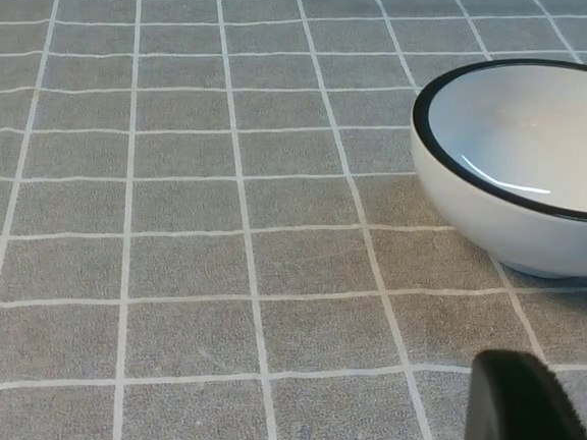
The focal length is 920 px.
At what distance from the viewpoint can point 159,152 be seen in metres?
0.415

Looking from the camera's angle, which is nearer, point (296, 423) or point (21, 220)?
point (296, 423)

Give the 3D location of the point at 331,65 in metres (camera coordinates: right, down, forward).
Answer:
(0.020, -0.082, 0.489)

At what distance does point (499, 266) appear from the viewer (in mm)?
362

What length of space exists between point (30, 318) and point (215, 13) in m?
0.267

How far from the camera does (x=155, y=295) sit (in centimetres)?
33.9

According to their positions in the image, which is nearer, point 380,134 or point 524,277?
point 524,277

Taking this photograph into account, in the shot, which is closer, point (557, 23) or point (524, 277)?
point (524, 277)

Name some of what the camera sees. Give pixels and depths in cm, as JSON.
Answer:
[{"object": "black-rimmed bowl", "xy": [571, 164], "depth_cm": 37.3}]

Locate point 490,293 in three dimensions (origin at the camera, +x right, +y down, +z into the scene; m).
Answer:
(0.073, 0.027, 0.350)

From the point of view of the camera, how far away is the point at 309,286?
13.68 inches

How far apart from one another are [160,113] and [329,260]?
0.435 feet

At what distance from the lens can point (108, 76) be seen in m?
0.470

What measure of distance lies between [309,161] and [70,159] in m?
0.107

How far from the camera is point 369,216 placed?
38.4cm

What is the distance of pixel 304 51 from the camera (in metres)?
0.503

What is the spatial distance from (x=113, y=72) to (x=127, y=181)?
9.9 centimetres

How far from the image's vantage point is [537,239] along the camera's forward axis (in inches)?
12.17
